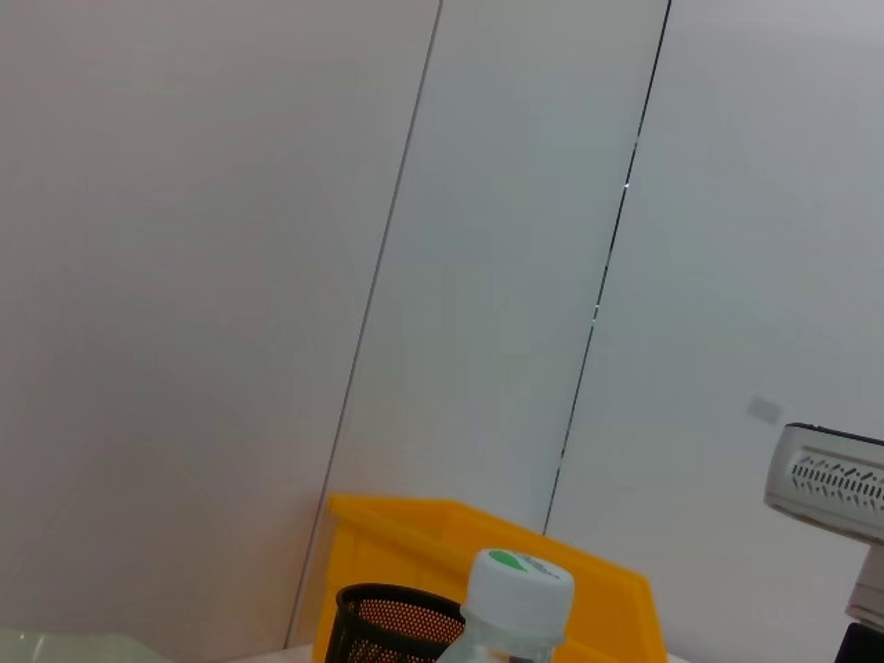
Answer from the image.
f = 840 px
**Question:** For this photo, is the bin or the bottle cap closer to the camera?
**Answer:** bottle cap

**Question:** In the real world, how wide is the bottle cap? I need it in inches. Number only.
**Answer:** 1.2

